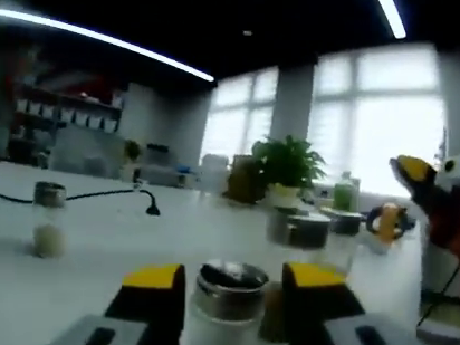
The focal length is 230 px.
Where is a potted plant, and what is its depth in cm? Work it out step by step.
Pixel: (289, 168)
Opposite edges: (262, 179), (322, 159)
Size in the image = sqrt((322 - 262)^2 + (179 - 159)^2) = 63 px
Real size: about 30.3 cm
Depth = focal length * real size / size in the image = 230 * 30.3 / 63 = 110.6 cm
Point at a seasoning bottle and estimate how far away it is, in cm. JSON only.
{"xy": [48, 198], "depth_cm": 20.3}
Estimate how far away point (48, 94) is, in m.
3.557
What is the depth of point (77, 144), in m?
1.257
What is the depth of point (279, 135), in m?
3.271
